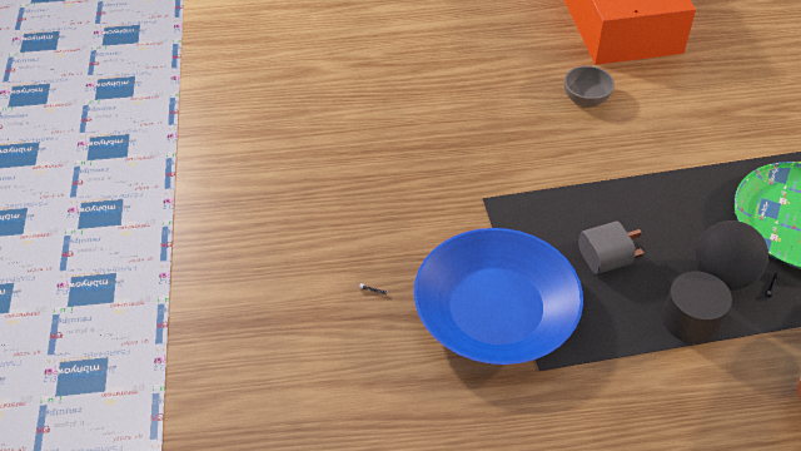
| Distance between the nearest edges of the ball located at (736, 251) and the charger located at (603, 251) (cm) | 5 centimeters |
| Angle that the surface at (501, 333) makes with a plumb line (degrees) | 90° |
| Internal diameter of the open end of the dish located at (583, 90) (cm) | 5 centimeters |
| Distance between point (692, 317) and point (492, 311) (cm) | 18 centimeters |
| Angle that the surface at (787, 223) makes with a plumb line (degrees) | 90° |
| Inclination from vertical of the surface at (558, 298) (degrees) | 56° |
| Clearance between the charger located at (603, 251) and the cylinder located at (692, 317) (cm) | 5 centimeters |
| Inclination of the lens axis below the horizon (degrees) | 49° |
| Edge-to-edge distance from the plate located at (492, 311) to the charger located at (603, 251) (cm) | 3 centimeters |
